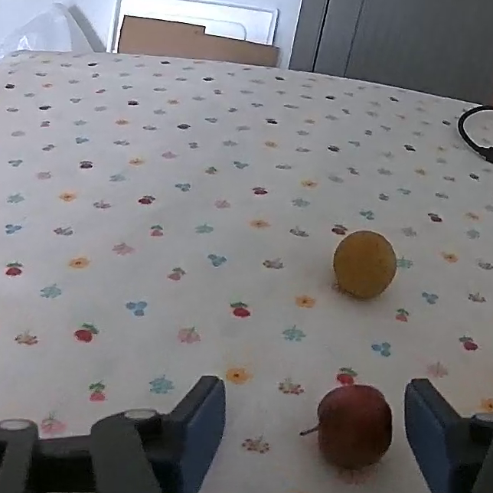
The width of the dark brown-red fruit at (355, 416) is 2.1 cm.
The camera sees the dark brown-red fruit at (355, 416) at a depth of 15.1 cm.
